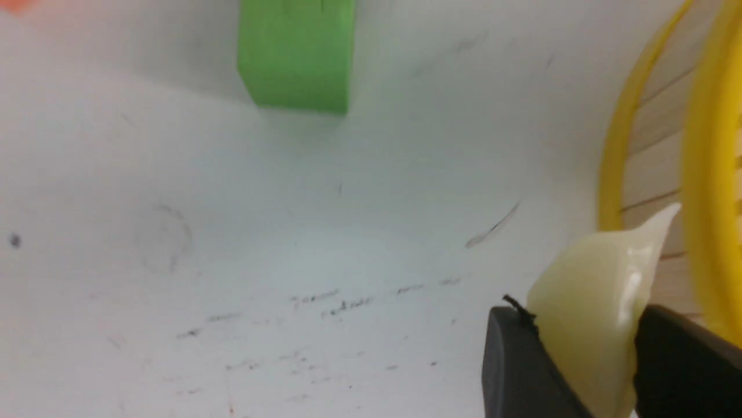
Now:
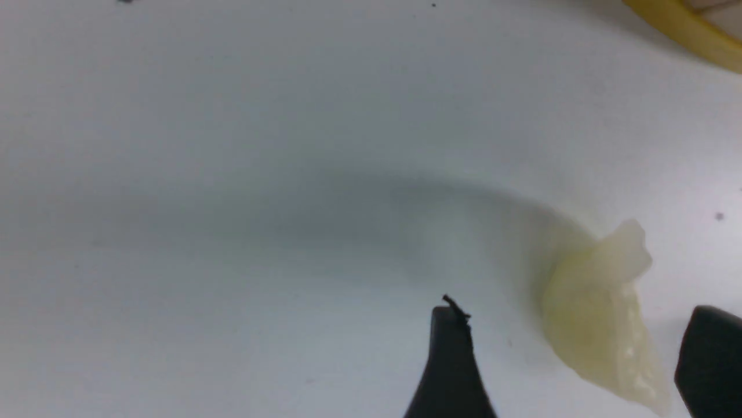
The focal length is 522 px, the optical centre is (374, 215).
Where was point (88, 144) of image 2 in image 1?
out of view
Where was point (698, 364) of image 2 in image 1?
on the gripper
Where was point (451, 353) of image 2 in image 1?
on the gripper
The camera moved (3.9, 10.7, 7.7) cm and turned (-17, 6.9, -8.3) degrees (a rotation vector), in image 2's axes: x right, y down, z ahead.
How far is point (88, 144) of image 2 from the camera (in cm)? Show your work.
In image 1: out of view, so can't triangulate
Depth by eye: about 12.8 cm
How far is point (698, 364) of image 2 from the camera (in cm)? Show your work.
In image 1: it moves with the camera, so can't triangulate
Depth by eye: about 11.2 cm
